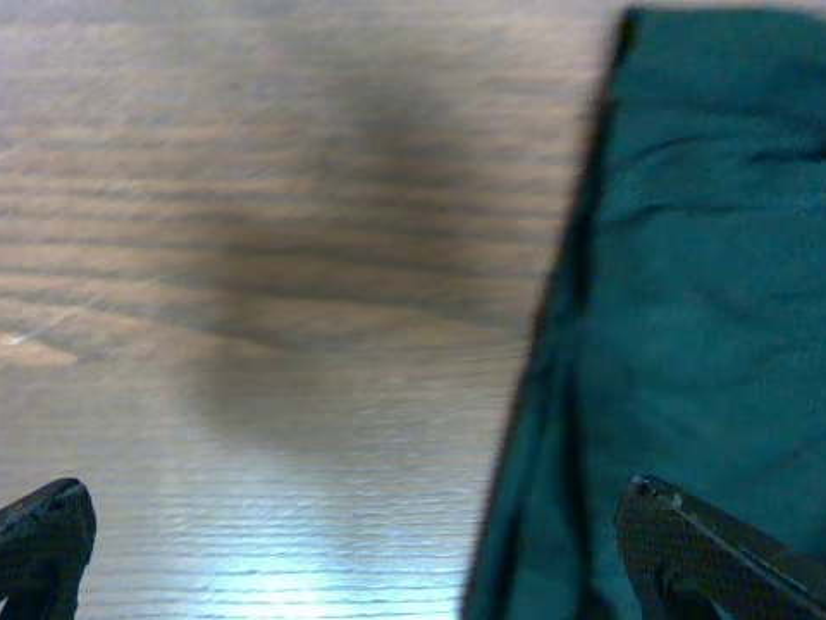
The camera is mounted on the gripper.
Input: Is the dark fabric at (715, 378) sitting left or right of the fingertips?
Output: right
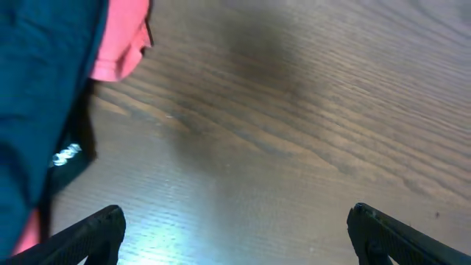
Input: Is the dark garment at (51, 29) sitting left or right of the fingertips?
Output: left
